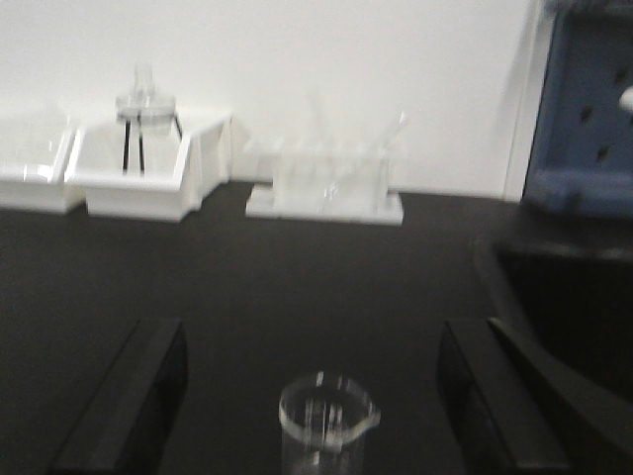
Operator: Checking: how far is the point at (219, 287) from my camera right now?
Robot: About 49.2 centimetres from the camera.
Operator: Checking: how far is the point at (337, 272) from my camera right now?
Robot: About 52.8 centimetres from the camera.
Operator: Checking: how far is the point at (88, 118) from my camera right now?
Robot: About 81.8 centimetres from the camera.
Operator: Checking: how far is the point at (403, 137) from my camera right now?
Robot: About 77.3 centimetres from the camera.
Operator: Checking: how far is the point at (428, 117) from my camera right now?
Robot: About 75.5 centimetres from the camera.
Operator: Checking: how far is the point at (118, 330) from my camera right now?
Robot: About 42.5 centimetres from the camera.
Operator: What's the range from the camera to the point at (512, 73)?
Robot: 71.7 centimetres from the camera.
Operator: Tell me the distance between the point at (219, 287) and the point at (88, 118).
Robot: 49.0 centimetres
